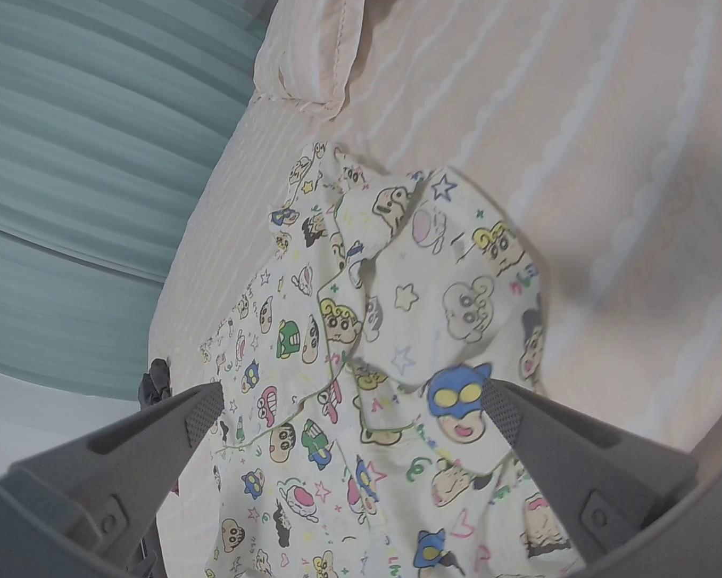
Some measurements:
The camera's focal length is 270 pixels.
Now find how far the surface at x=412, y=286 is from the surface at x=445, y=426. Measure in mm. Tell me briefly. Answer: I get 110mm.
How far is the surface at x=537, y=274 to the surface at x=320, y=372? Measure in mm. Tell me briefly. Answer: My estimate is 217mm.
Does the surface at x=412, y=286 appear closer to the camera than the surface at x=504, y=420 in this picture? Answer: no
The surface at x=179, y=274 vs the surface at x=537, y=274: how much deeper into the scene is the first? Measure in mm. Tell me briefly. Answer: 892mm behind.
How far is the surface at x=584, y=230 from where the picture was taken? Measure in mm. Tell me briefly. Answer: Depth: 151mm.
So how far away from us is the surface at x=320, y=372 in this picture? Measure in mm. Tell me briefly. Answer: 281mm, roughly.
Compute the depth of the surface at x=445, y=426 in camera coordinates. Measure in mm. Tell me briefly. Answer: Depth: 159mm.
